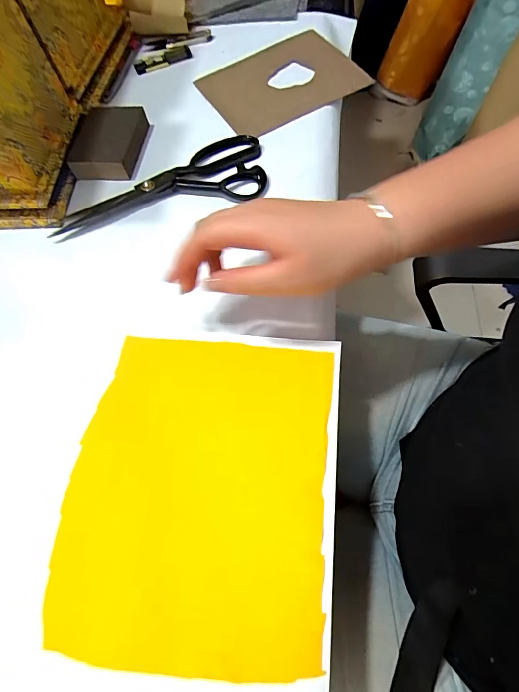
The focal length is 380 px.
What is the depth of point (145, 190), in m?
0.42
